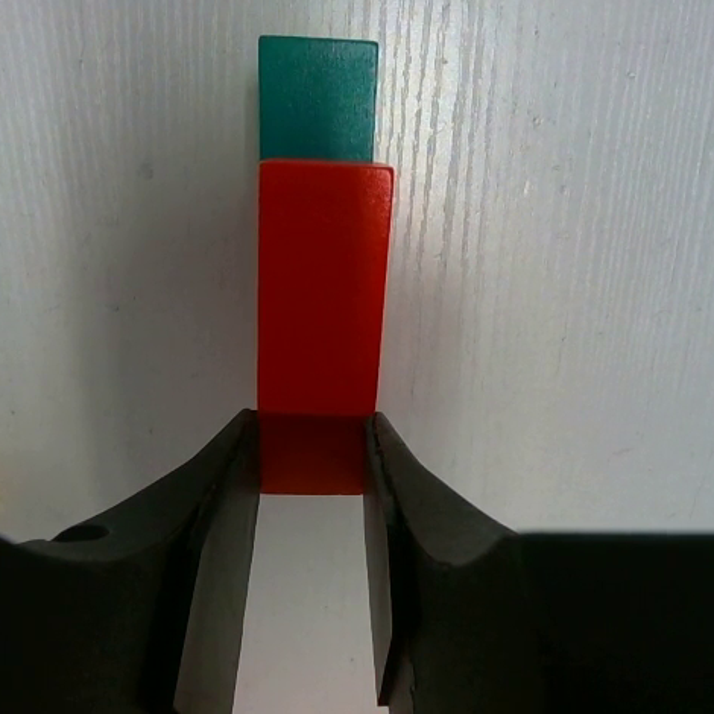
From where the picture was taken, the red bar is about twelve centimetres away.
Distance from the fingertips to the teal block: eight centimetres.
